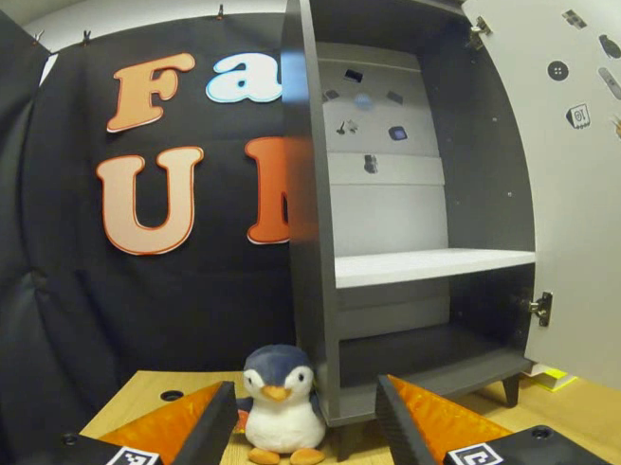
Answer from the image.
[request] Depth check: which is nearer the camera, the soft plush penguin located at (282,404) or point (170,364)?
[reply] The soft plush penguin located at (282,404) is nearer.
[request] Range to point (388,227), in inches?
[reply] I'd say 25.7in.
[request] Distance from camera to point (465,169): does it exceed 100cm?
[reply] no
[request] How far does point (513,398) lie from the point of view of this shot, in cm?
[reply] 39.2cm from the camera.
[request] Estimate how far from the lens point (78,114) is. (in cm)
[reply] Estimated at 70.7cm.
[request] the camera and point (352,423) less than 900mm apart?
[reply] yes
